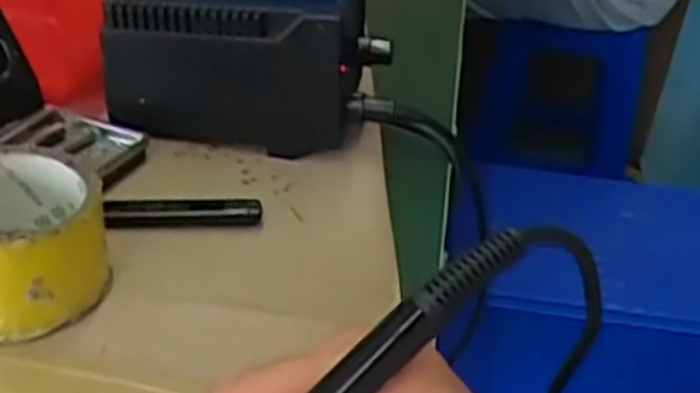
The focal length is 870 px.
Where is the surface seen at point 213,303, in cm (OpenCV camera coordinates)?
(-6.2, 4.9, 39.5)

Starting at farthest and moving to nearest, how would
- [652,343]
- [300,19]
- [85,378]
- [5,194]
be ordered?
1. [652,343]
2. [300,19]
3. [5,194]
4. [85,378]

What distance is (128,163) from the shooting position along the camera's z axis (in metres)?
0.50

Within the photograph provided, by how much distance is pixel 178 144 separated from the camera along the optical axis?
50.9 cm

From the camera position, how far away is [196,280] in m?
0.41

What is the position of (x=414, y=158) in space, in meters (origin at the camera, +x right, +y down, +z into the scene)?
(0.040, -0.024, 0.546)

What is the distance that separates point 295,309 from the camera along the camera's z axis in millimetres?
396

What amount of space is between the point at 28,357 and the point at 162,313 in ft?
0.20

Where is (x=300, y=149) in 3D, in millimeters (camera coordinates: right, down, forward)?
(-29, -27, 513)

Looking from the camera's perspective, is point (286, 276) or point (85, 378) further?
point (286, 276)

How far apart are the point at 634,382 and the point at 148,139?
100.8cm

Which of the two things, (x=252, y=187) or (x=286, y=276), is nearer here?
(x=286, y=276)

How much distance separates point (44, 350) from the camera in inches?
13.98

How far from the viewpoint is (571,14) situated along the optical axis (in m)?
1.70

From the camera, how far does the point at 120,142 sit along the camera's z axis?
1.630 feet

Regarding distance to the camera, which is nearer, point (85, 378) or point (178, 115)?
point (85, 378)

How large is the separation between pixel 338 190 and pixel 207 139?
0.295ft

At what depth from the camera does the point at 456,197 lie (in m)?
0.55

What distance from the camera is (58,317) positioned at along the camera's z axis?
14.37 inches

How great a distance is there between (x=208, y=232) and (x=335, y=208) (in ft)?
0.24

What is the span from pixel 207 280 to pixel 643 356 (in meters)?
0.99

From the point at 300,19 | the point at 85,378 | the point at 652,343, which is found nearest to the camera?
the point at 85,378

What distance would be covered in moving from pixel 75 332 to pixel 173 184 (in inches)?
5.94
